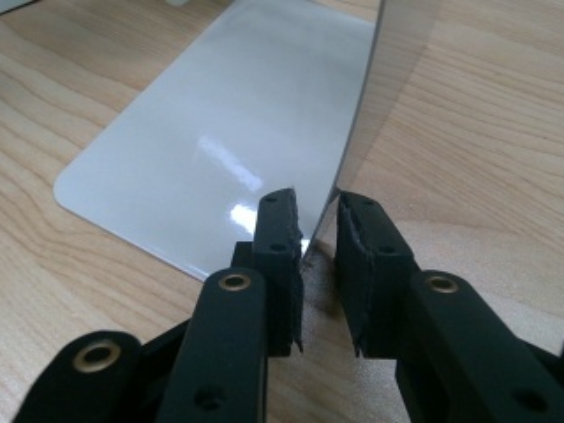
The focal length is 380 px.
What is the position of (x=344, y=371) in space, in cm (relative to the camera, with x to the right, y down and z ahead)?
(1.6, 4.1, 9.8)

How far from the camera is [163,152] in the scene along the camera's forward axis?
0.133 metres

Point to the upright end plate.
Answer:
[395,53]

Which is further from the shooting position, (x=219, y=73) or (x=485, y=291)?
(x=219, y=73)

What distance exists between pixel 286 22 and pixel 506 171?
112 millimetres

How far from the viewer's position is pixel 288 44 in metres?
0.164

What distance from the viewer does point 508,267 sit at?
0.113 metres

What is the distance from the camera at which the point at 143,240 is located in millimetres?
116

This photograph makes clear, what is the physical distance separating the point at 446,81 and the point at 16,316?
16.8 cm

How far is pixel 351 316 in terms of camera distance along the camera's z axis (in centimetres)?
8.3

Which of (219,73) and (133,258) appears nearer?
(133,258)

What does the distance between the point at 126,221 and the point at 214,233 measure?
2.8cm

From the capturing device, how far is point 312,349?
3.96 inches

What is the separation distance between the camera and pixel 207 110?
5.65 inches

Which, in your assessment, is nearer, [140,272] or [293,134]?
[140,272]

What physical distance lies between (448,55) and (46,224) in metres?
0.166

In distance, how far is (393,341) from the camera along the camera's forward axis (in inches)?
2.96

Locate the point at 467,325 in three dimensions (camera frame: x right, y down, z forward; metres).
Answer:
(0.028, 0.017, 0.056)
